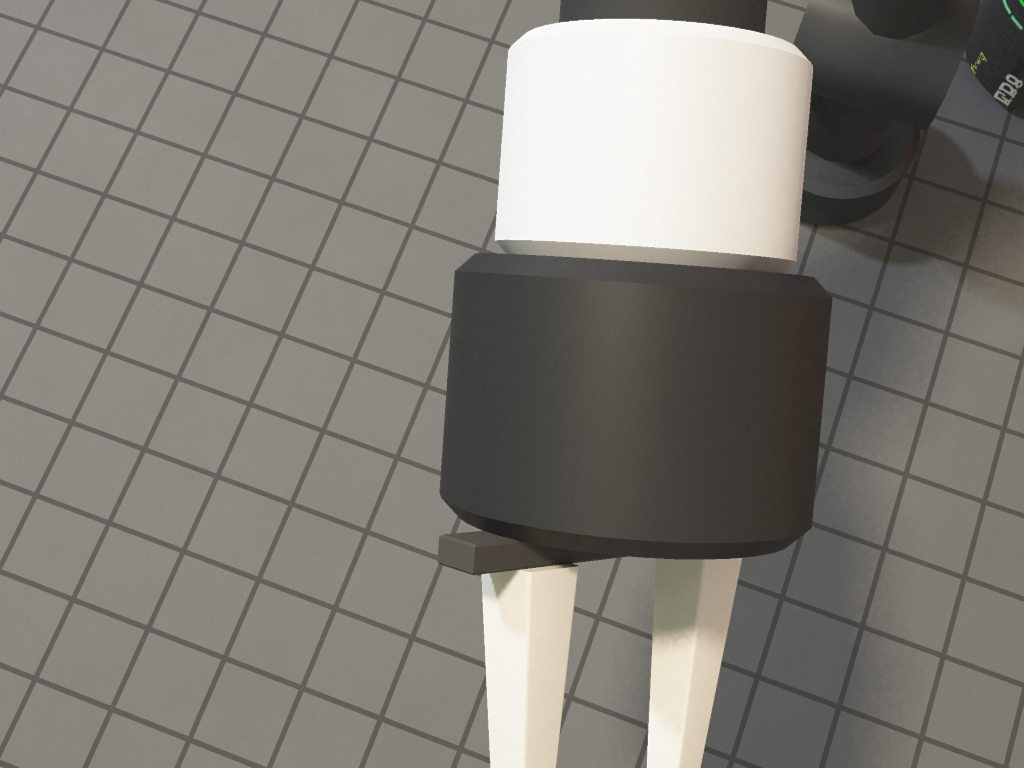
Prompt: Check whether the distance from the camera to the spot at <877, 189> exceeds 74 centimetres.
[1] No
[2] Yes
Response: [1]

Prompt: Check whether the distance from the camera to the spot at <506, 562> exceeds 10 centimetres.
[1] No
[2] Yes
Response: [2]

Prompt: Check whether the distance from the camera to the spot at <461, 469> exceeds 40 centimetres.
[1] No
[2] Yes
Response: [1]

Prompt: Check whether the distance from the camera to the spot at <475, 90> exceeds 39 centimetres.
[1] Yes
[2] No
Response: [1]

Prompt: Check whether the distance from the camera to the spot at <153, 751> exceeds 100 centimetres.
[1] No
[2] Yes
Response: [1]

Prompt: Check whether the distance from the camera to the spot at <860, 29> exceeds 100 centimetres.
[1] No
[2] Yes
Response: [1]

